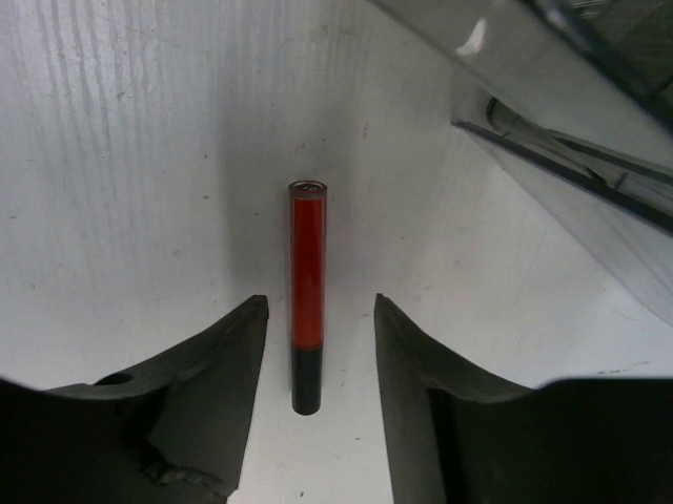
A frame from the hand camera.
**what depth is the spot at pixel (480, 86) at
A. 135 millimetres B. 95 millimetres C. 47 millimetres D. 67 millimetres**
A

**I'd like the distance from the camera to the spot at pixel (579, 231).
A. 47 millimetres B. 91 millimetres C. 24 millimetres D. 174 millimetres**
D

**Distance of the spot at pixel (324, 255) from the lens?
A. 32 millimetres B. 149 millimetres C. 69 millimetres D. 15 millimetres**
B

**Which one is more in the foreground, the spot at pixel (492, 120) or the spot at pixel (527, 350)?
A. the spot at pixel (492, 120) B. the spot at pixel (527, 350)**
A

**Distance from the spot at pixel (579, 231) to the spot at pixel (289, 411)?
A. 103 millimetres B. 230 millimetres C. 69 millimetres D. 154 millimetres**
D

**At what distance from the camera does the spot at pixel (289, 411) appear?
A. 381 millimetres B. 1419 millimetres C. 197 millimetres D. 735 millimetres**
C

**How far is the spot at pixel (51, 119) from me, looking through this camera?
A. 201 millimetres B. 117 millimetres**
B

